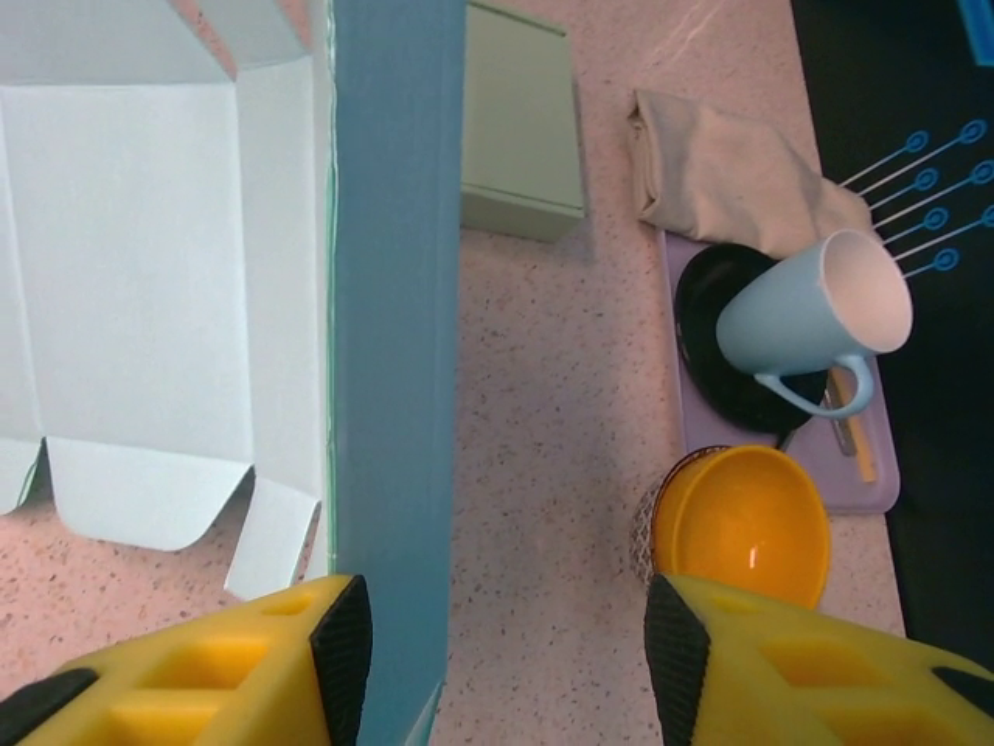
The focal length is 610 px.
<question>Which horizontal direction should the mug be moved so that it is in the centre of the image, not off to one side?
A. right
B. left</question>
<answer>B</answer>
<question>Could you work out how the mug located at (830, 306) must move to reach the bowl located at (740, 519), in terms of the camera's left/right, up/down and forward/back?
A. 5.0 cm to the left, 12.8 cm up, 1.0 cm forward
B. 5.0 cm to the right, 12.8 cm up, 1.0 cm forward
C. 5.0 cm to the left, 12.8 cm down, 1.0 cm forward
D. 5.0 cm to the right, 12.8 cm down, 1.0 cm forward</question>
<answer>C</answer>
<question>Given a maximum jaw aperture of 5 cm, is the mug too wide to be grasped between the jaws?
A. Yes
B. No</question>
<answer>A</answer>
